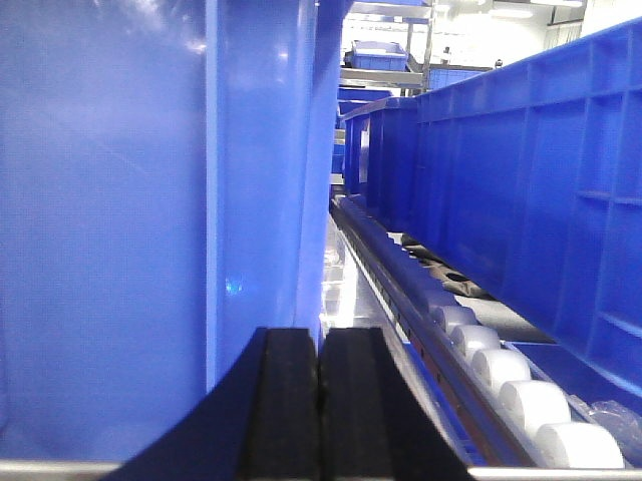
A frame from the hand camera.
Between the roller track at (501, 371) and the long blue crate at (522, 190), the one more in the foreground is the roller track.
